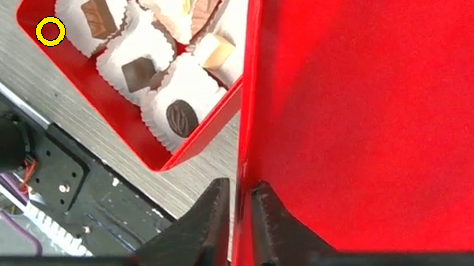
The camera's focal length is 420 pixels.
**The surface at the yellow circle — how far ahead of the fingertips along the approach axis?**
25.0 centimeters

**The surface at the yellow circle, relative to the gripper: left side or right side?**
left

